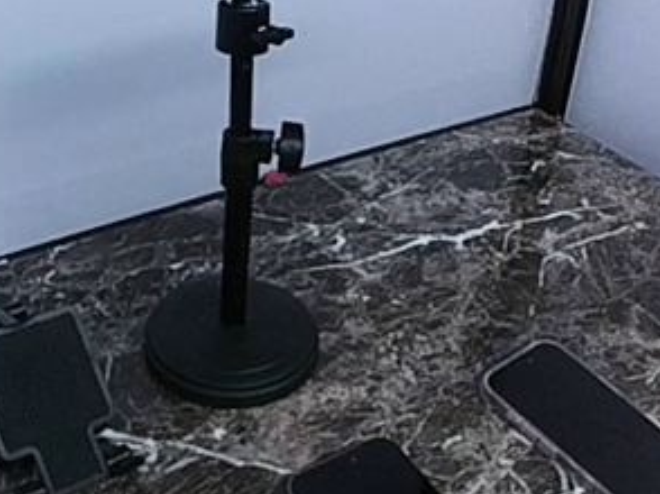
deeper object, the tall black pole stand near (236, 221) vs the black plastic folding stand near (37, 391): the tall black pole stand
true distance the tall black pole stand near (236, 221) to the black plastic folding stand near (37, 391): 14.7 centimetres
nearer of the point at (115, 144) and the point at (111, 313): the point at (111, 313)
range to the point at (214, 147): 65.4 centimetres
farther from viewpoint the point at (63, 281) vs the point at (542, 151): the point at (542, 151)
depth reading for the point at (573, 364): 49.2 centimetres
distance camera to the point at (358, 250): 59.8 centimetres
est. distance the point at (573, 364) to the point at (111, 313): 31.3 centimetres
